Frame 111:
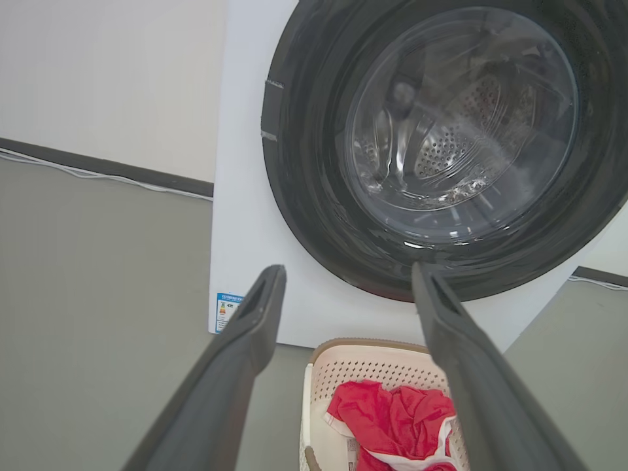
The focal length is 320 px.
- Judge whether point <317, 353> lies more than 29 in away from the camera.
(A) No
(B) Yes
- (A) No
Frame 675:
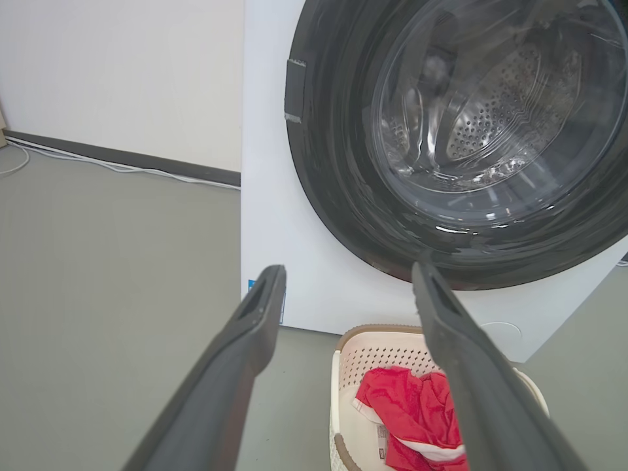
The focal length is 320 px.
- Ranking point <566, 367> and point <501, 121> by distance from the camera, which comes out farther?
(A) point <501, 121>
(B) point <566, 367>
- (B) point <566, 367>
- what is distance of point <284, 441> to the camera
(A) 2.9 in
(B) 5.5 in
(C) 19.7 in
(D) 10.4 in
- (C) 19.7 in
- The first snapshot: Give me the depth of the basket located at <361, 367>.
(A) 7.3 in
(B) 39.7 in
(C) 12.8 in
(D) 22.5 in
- (D) 22.5 in
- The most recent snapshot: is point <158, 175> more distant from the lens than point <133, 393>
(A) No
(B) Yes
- (B) Yes
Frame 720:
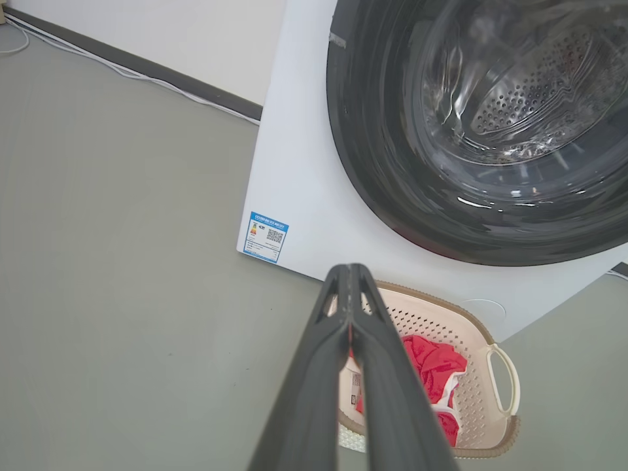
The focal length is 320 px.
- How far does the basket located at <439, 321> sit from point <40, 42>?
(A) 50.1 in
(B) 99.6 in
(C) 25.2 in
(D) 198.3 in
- (A) 50.1 in
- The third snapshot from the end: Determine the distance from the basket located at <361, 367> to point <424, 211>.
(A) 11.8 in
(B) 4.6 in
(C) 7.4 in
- (A) 11.8 in
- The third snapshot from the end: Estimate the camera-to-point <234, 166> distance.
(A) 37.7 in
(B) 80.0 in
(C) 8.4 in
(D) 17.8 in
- (D) 17.8 in
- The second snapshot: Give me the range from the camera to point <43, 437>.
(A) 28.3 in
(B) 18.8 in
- (B) 18.8 in
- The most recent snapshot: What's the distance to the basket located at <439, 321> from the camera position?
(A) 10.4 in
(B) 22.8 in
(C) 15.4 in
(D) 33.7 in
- (B) 22.8 in
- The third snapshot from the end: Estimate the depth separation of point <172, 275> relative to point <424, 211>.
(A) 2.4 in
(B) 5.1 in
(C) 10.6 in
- (C) 10.6 in
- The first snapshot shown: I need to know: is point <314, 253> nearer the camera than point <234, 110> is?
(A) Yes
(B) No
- (B) No
